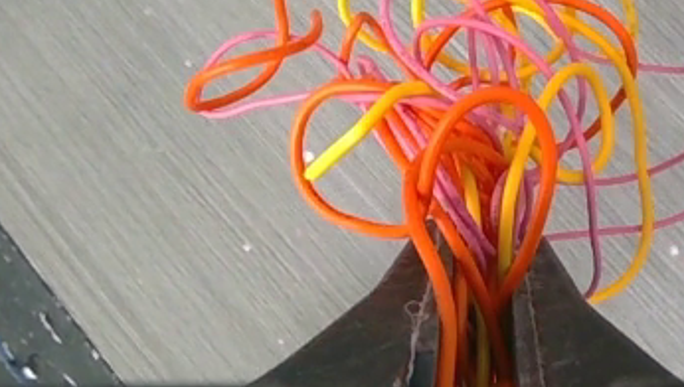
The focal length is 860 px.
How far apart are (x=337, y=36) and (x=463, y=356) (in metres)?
0.30

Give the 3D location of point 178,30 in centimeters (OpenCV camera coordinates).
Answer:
(-7.7, -8.1, 43.8)

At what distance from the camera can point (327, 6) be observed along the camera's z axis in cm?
38.8

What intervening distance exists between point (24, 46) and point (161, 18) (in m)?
0.10

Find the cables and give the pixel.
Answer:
[489,87]

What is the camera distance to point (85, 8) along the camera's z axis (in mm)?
469

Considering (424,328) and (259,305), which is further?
(259,305)

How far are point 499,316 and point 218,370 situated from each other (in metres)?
0.37

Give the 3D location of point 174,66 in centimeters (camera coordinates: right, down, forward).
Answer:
(-8.0, -6.4, 44.4)

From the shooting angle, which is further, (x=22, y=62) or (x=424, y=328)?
(x=22, y=62)

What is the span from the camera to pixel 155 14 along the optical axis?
444 mm

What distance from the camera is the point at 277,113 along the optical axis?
415 mm

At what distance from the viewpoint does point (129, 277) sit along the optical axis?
1.612 ft

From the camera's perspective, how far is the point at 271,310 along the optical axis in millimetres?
442

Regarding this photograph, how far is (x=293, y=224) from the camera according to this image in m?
0.42

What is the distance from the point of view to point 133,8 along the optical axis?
0.45 metres
